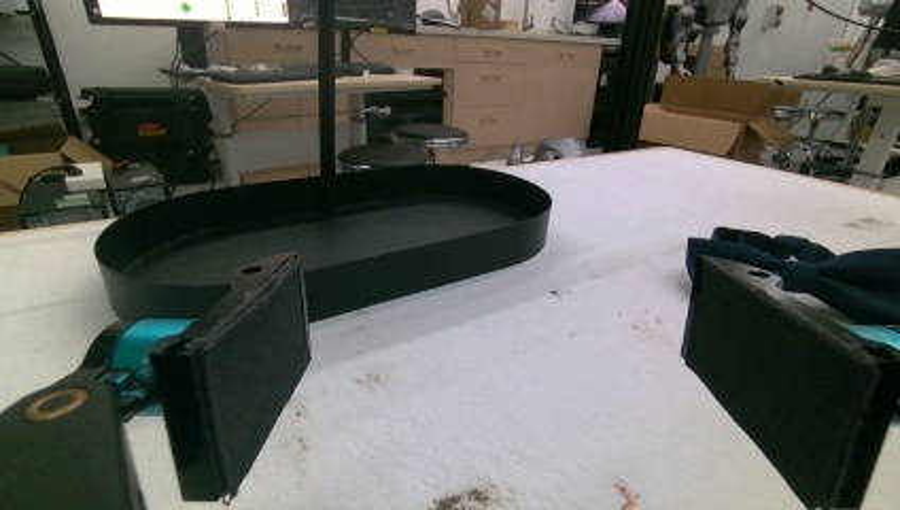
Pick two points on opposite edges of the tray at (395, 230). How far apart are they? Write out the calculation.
Actual size ≈ 25.6 cm
Edges: (102, 274), (549, 220)
Size in the image = √((549 - 102)² + (274 - 220)²) = 450 px
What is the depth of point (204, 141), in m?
2.451
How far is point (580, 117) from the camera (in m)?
3.629
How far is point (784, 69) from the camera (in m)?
3.599
